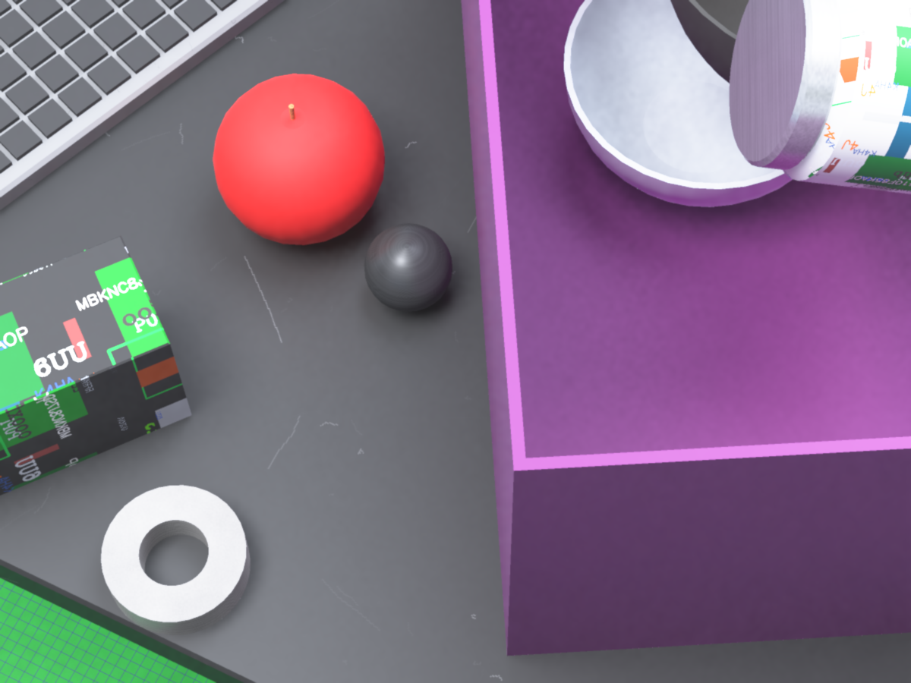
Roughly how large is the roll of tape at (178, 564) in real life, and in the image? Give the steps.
Actual span ≈ 6.9 cm
Endpoints: (143, 493), (209, 626)
Apparent span = √((209 - 143)² + (626 - 493)²) = 148 px
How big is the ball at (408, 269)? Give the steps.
Actual span ≈ 4.2 cm
Endpoints: (408, 223), (408, 311)
Apparent span = 311 - 223 = 88 px
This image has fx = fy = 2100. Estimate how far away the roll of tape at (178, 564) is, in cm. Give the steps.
Distance = focal length × actual span / apparent span = 2100 × 6.9 / 148 = 97.9 cm
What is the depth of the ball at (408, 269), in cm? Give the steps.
Distance = focal length × actual span / apparent span = 2100 × 4.2 / 88 = 100.2 cm
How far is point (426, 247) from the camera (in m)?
1.00
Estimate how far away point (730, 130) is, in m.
1.07
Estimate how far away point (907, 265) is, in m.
1.04
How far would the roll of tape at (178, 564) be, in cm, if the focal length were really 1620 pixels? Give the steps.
Distance = focal length × actual span / apparent span = 1620 × 6.9 / 148 = 75.5 cm
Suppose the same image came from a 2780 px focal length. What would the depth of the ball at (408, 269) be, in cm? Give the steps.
Distance = focal length × actual span / apparent span = 2780 × 4.2 / 88 = 132.7 cm
